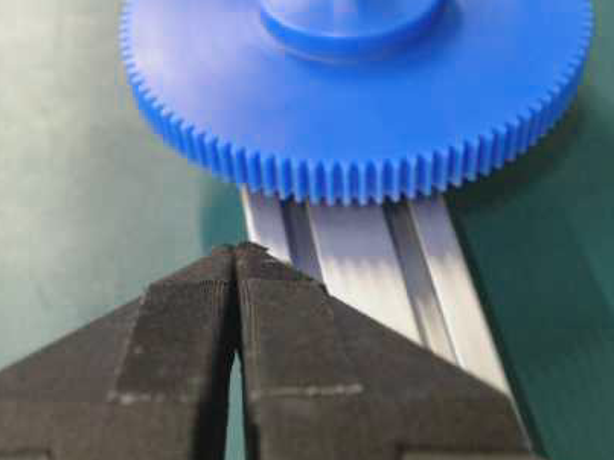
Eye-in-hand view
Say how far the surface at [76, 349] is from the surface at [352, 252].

Around 0.194 m.

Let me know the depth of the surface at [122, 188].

Around 0.352 m.

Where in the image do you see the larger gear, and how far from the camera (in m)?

[360, 35], 0.302 m

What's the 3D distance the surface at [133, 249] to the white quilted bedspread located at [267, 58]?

White quilted bedspread not found.

